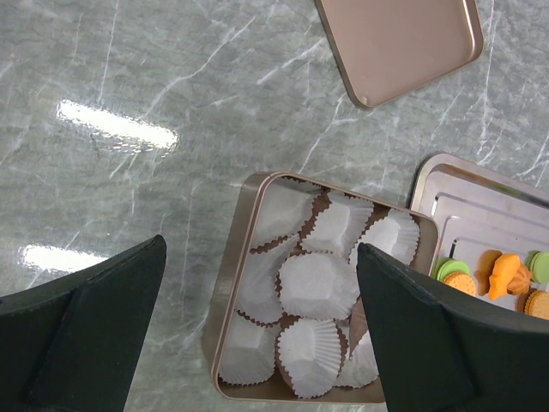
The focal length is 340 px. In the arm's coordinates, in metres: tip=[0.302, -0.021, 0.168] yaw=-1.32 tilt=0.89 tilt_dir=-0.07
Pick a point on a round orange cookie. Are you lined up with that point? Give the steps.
Round orange cookie: pixel (460, 281)
Going straight down, the gripper lands at: (202, 219)
Offset right in the image ~ 0.291 m
Offset up in the image ~ -0.076 m
Image right, in the arm's axes = (cos(yaw), sin(yaw)) = (cos(-1.32), sin(-1.32)) = (0.248, -0.969)
Image up, in the arm's axes = (-sin(yaw), cos(yaw)) = (0.969, 0.248)
Move = offset right * image right + offset up * image up = 0.291 * (0.248, -0.969) + (-0.076) * (0.969, 0.248) = (-0.001, -0.301) m
Goal = tip + move = (0.302, -0.021) + (-0.001, -0.301) = (0.301, -0.322) m
Distance to move = sqrt((-0.001)**2 + (-0.301)**2) = 0.301 m
Lined up (within 0.02 m)? 0.301 >= 0.02, so no
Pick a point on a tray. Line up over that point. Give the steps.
Tray: pixel (483, 210)
Going straight down, the gripper lands at: (202, 219)
Offset right in the image ~ 0.344 m
Offset up in the image ~ 0.005 m
Image right, in the arm's axes = (cos(yaw), sin(yaw)) = (cos(-1.32), sin(-1.32)) = (0.248, -0.969)
Image up, in the arm's axes = (-sin(yaw), cos(yaw)) = (0.969, 0.248)
Move = offset right * image right + offset up * image up = 0.344 * (0.248, -0.969) + 0.005 * (0.969, 0.248) = (0.090, -0.332) m
Goal = tip + move = (0.302, -0.021) + (0.090, -0.332) = (0.392, -0.353) m
Distance to move = sqrt(0.090**2 + (-0.332)**2) = 0.344 m
Lined up before moving (within 0.02 m)? 0.344 >= 0.02, so no
